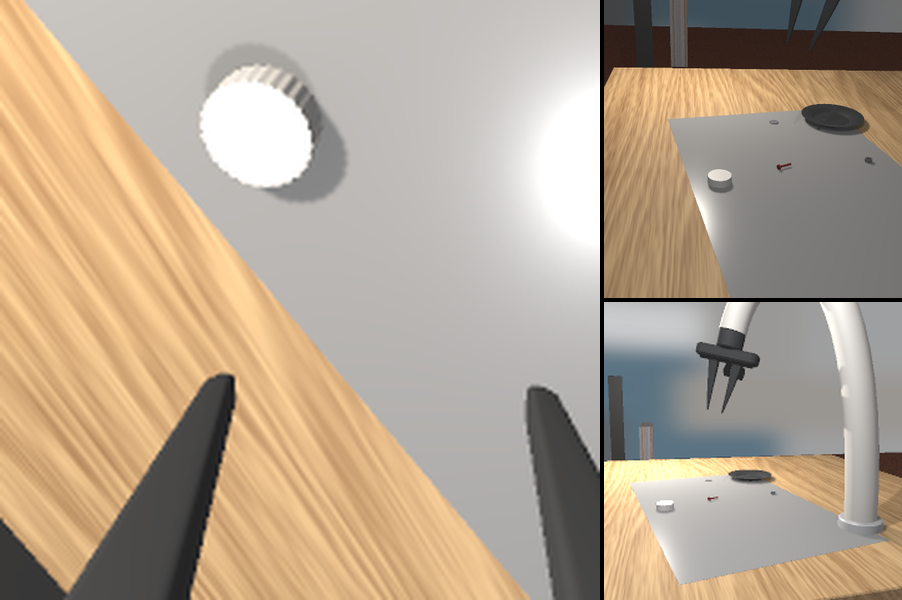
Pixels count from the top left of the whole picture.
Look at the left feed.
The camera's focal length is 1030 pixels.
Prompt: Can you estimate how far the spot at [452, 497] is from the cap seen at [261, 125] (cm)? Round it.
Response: 20cm

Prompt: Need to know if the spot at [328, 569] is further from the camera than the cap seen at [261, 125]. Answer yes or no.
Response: yes

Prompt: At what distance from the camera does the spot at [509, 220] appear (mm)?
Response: 365mm

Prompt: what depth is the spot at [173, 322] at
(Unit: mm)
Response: 444mm

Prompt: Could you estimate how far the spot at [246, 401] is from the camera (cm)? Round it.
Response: 46cm

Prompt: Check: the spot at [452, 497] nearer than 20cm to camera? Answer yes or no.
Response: no

